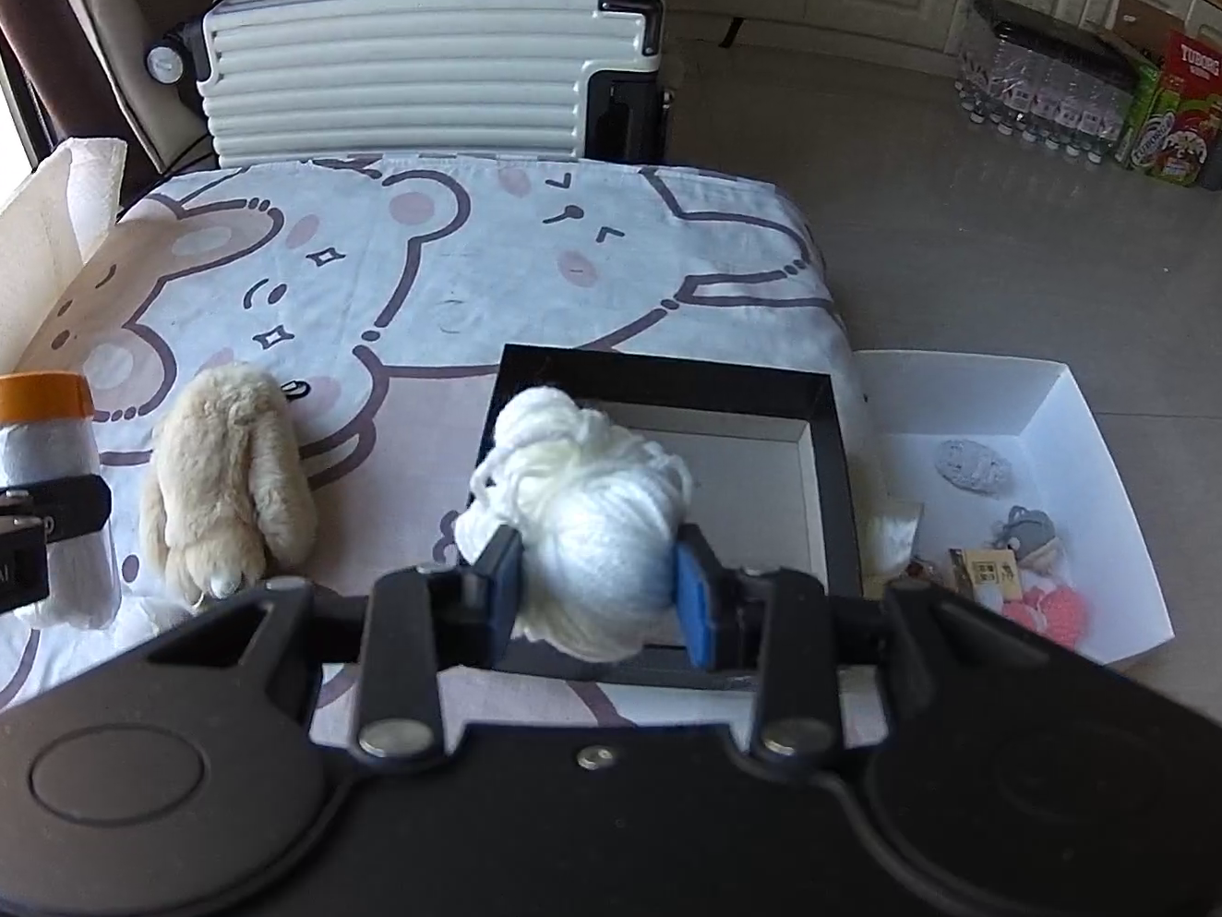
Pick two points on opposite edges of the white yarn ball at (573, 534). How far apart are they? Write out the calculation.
Physical span ≈ 5.0 cm
Edge pixels: (529, 638), (620, 427)
Apparent span = √((620 - 529)² + (638 - 427)²) = 230 px
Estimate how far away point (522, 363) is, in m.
0.42
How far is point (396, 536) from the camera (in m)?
0.40
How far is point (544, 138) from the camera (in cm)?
66.3
